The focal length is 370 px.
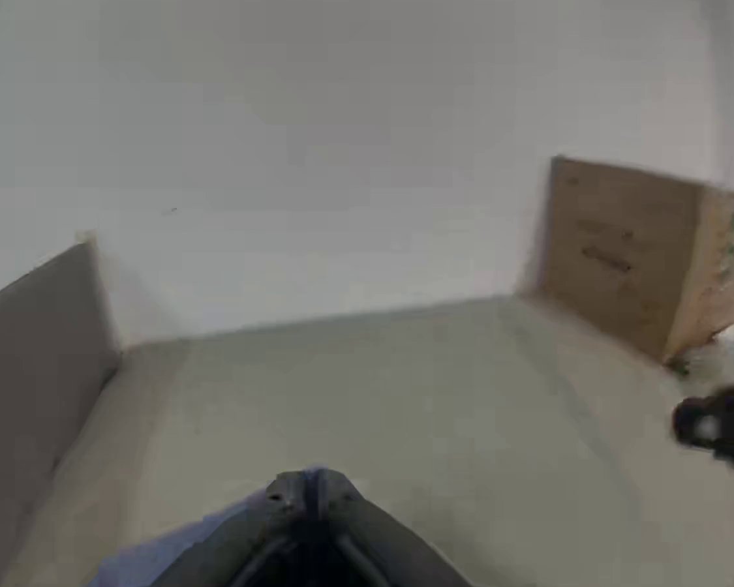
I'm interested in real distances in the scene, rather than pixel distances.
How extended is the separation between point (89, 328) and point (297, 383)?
57.5cm

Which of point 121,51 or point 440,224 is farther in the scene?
point 440,224

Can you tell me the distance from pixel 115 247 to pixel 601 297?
1500mm

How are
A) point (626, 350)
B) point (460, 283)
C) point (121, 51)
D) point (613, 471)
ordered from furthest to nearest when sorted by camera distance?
point (460, 283)
point (626, 350)
point (121, 51)
point (613, 471)

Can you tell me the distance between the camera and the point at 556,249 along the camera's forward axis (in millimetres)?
1260

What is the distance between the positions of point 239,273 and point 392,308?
498mm

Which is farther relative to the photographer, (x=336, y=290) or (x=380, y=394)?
(x=336, y=290)

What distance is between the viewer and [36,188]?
30.25 inches

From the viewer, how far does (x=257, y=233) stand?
101.5cm

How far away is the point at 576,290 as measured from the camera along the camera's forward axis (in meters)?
1.176

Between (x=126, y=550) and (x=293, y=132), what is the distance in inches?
40.08

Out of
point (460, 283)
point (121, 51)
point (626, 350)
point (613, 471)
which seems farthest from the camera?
point (460, 283)

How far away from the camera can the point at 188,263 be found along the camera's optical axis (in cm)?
98.7

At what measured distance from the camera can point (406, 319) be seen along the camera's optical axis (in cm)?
113.8

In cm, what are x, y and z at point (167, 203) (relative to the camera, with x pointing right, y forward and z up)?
(-54.7, 91.3, 26.2)

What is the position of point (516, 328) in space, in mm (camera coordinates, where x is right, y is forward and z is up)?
(453, 1070, -99)

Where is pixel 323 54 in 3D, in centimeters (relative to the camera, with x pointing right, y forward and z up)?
(-9.7, 88.9, 66.3)

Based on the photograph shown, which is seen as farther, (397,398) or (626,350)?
(626,350)

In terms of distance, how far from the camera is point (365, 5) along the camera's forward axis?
863 mm

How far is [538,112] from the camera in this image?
1.105 metres

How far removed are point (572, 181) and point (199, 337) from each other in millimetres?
1332

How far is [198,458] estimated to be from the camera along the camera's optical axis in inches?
23.25

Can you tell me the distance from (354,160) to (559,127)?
76.6 cm
